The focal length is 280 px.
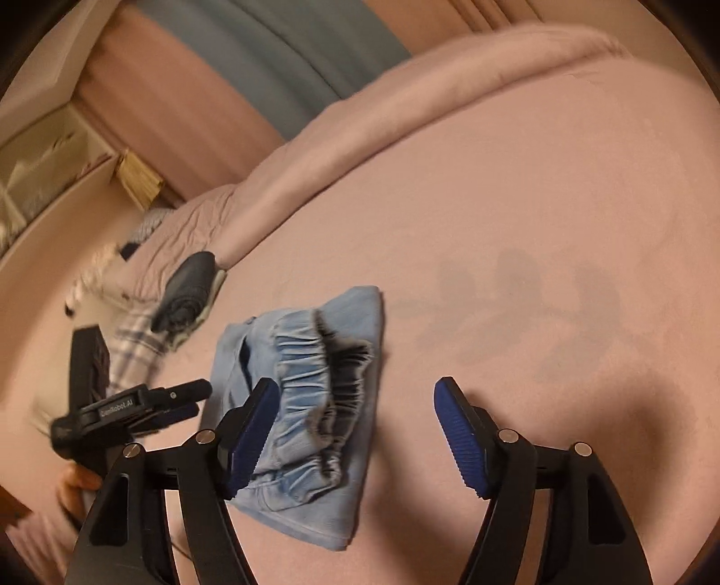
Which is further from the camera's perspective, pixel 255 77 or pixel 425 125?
pixel 255 77

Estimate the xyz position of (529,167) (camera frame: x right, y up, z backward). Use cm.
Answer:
(14.6, 11.3, -18.0)

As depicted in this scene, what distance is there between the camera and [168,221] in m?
0.925

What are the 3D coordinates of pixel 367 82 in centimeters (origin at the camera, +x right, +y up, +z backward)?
(4.3, 82.0, -79.9)

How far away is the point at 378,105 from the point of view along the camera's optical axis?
0.399 meters

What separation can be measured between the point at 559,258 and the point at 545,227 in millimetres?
29

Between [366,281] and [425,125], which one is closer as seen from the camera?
[366,281]

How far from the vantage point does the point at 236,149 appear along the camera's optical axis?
1.049 m

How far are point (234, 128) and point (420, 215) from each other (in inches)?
45.96

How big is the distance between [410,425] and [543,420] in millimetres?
68

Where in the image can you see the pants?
(311, 405)

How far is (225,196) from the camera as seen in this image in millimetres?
1016

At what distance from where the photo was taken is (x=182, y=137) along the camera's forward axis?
960mm

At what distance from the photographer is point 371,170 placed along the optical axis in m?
0.400

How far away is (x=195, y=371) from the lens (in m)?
0.416

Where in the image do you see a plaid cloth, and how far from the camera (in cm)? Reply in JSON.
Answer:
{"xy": [135, 342], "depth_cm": 60.2}

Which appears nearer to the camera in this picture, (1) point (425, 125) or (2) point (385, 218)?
(2) point (385, 218)

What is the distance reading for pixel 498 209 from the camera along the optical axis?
0.594ft

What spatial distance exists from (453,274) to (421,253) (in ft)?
0.142
